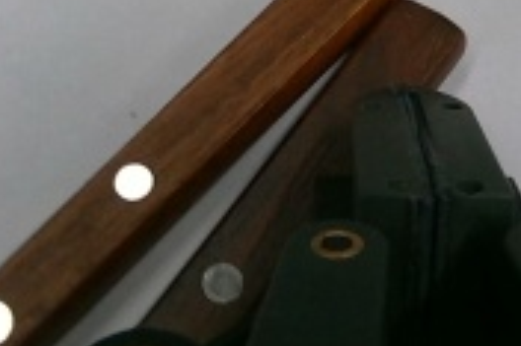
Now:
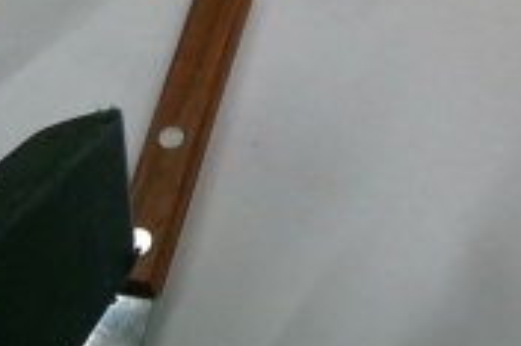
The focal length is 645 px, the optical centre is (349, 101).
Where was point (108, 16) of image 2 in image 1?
out of view
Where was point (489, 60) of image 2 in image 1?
out of view
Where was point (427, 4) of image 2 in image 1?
out of view
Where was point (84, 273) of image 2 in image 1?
on the gripper
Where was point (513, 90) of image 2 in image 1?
out of view
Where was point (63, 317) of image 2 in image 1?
on the gripper
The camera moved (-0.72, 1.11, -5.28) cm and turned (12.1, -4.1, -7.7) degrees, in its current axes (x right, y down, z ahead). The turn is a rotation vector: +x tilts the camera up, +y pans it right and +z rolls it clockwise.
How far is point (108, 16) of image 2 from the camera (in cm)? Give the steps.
Same point in image 1: out of view, so can't triangulate
Depth ~ 19.1 cm
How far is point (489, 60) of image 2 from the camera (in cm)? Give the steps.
Same point in image 1: out of view, so can't triangulate
Depth ~ 19.2 cm
